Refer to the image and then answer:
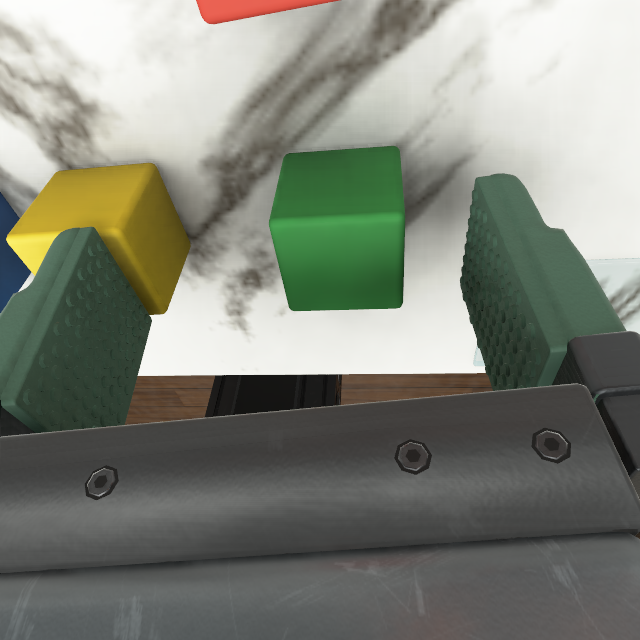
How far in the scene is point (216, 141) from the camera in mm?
137

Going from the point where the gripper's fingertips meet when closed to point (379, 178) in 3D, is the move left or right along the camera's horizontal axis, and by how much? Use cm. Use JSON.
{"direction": "right", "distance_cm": 2.3}

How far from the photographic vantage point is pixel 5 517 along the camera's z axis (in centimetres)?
6.4

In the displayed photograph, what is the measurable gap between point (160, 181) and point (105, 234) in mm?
31

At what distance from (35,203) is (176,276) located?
4.4cm

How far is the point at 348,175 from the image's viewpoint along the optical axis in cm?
12.5

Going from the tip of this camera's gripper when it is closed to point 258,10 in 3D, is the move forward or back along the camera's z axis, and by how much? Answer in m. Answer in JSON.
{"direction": "back", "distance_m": 0.049}

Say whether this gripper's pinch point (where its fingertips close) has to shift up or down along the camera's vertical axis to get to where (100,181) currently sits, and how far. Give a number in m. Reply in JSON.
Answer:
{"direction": "up", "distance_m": 0.024}

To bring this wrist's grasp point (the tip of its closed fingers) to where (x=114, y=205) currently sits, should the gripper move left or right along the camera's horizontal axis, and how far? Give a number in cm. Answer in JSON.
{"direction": "left", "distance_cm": 4.9}

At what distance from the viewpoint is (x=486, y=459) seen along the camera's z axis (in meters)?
0.061

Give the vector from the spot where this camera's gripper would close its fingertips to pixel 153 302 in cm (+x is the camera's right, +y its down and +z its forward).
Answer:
(-4.2, 1.2, 1.1)

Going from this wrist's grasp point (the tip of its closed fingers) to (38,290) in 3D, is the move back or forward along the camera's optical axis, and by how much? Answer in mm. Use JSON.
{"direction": "back", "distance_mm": 26}

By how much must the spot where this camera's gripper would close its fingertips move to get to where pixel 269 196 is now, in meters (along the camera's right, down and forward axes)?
(-0.008, -0.022, 0.020)

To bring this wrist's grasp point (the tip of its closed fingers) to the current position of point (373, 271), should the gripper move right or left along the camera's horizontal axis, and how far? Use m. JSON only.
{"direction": "right", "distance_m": 0.022}

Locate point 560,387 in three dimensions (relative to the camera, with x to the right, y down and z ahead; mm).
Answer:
(34, 9, 66)

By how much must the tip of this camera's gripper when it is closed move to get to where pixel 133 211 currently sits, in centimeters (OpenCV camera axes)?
(-4.3, -1.3, -0.1)

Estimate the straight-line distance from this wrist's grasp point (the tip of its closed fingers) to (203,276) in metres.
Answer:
0.062

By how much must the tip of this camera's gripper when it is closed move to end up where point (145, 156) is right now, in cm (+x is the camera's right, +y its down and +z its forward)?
(-4.5, -3.2, 1.2)

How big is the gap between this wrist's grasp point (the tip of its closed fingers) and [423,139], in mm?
50

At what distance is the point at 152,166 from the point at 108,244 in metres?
0.032
